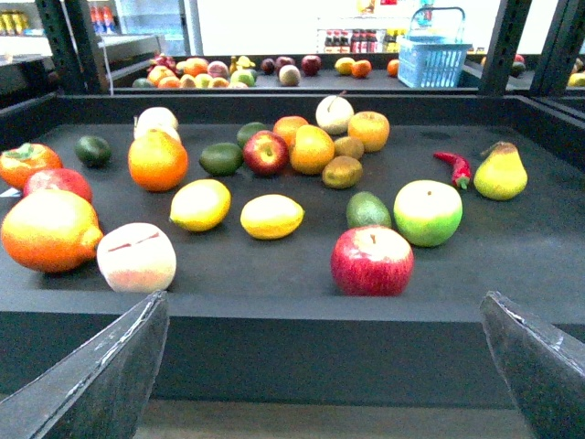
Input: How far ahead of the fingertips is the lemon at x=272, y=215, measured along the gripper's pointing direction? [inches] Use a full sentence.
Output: The along-axis distance from the fingertips to the lemon at x=272, y=215 works out to 13.5 in.
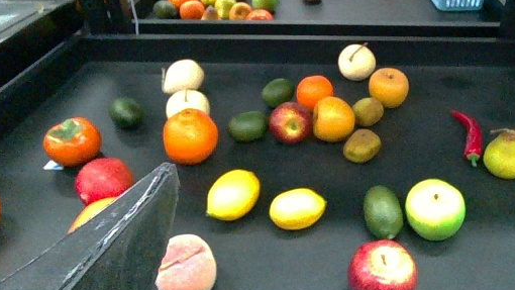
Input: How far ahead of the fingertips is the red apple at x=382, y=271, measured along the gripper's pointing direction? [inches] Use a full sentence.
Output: The along-axis distance from the fingertips to the red apple at x=382, y=271 works out to 8.8 in.
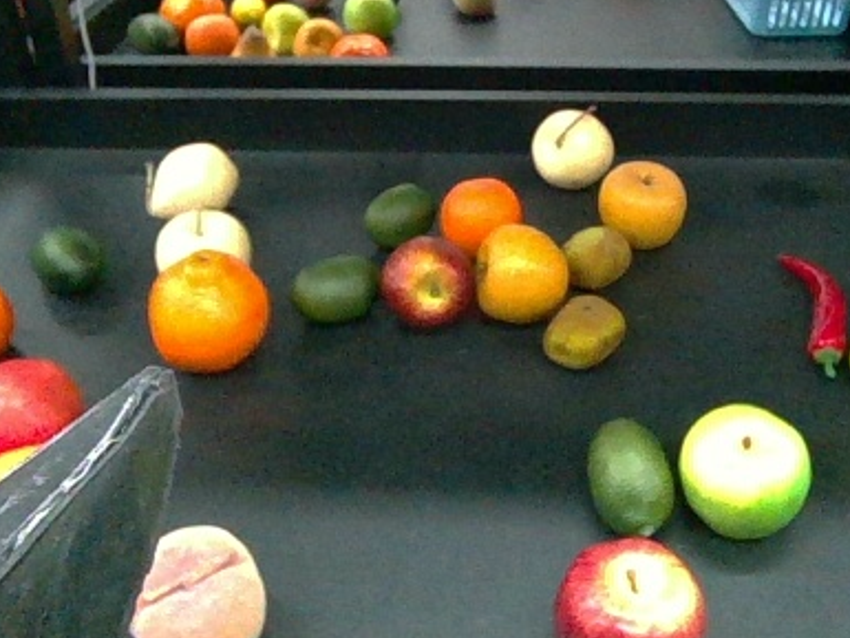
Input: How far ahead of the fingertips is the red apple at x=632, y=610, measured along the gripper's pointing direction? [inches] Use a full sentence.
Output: The along-axis distance from the fingertips to the red apple at x=632, y=610 works out to 8.7 in.
